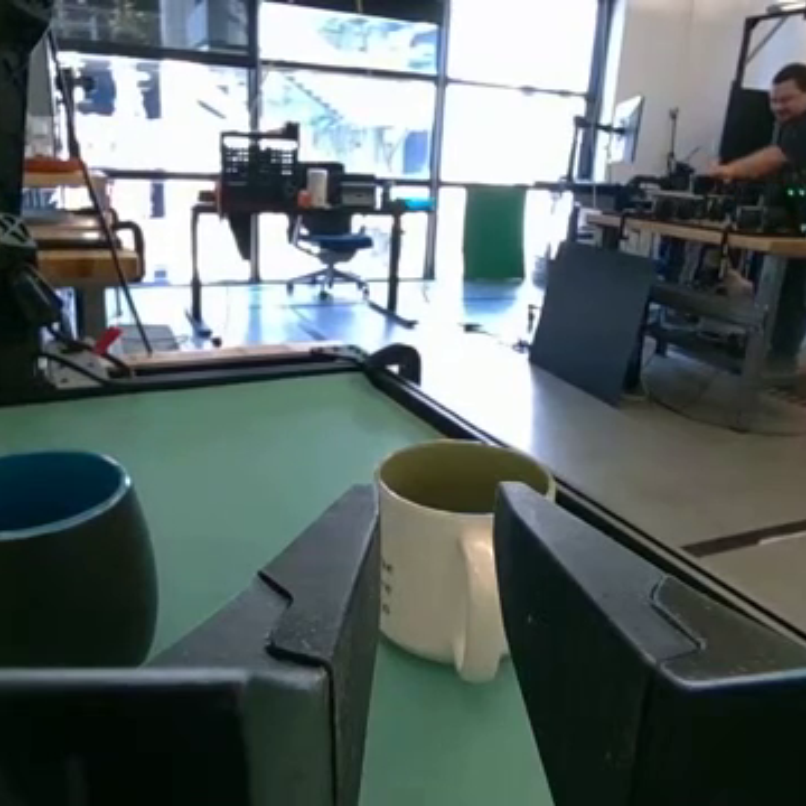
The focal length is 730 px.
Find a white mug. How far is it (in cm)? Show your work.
Location: (439, 478)
Opposite edges: (414, 652), (477, 445)
Apparent size = √((477 - 414)² + (652 - 445)²) = 216 px
Physical size ≈ 12.0 cm
Depth = focal length × physical size / apparent size = 730 × 12.0 / 216 = 40.6 cm
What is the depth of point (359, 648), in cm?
7.6
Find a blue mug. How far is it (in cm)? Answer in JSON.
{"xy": [21, 578], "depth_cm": 25.3}
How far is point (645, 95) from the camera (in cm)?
460.7
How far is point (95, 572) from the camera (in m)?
0.269
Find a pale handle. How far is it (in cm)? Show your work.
Location: (480, 648)
Opposite edges: (480, 540), (480, 681)
Apparent size = 681 - 540 = 141 px
Physical size ≈ 7.0 cm
Depth = focal length × physical size / apparent size = 730 × 7.0 / 141 = 36.2 cm
